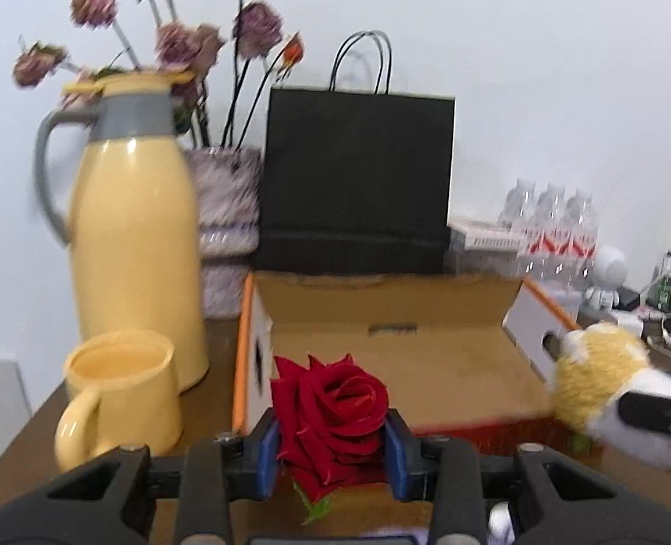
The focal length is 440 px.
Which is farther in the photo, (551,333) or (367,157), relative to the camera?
(367,157)

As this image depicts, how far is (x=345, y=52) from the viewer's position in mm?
587

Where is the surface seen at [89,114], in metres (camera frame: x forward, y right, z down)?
(0.332, -0.223, -0.151)

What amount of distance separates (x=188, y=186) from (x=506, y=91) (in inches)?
21.31

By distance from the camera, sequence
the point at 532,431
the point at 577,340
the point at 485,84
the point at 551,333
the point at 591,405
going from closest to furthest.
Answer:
the point at 591,405, the point at 577,340, the point at 532,431, the point at 551,333, the point at 485,84

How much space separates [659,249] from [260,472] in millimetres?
950

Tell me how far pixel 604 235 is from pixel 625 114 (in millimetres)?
245

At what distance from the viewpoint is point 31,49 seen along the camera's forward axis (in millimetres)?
421

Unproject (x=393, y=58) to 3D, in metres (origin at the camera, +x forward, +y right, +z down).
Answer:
(0.625, 0.092, -0.343)

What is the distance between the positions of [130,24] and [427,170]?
53.7 cm

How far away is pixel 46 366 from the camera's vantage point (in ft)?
2.40

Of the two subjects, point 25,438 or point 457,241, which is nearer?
point 25,438

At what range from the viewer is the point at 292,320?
0.47 metres

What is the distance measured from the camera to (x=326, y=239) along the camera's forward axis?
58.5 centimetres

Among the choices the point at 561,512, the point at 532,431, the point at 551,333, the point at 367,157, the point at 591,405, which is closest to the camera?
the point at 561,512

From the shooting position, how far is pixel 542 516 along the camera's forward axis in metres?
0.06

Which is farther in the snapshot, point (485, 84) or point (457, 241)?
point (485, 84)

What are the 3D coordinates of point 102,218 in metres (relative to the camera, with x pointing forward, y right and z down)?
(0.339, -0.204, -0.051)

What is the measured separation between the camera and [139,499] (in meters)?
0.07

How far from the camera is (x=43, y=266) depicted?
67.7 centimetres

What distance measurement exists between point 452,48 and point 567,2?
0.27 m

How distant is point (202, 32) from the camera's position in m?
0.42

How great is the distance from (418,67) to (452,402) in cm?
51.4
